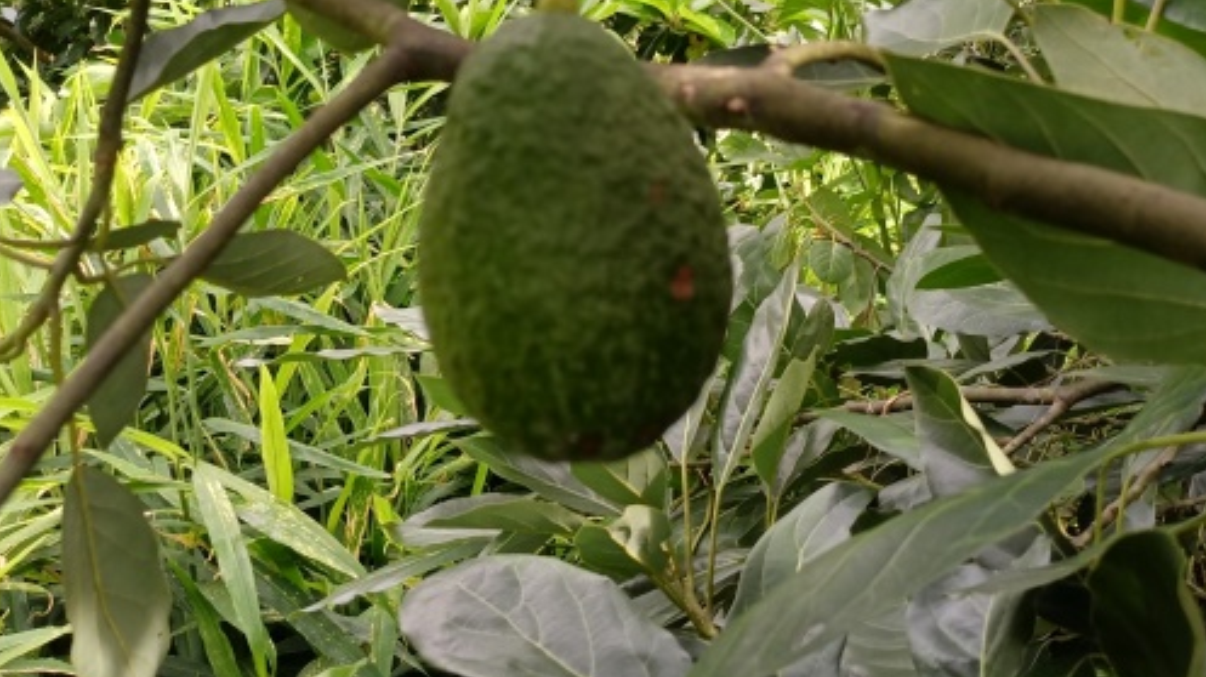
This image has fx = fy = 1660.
Question: how long is the green avocado fruit
Answer in centimeters.
Answer: 10.0 cm

Question: In this image, is the green avocado fruit narrower than 13 cm? Yes or no?
Answer: yes

Question: Find the distance between the green avocado fruit and the camera. Answer in centimeters.
Answer: 36.3 cm

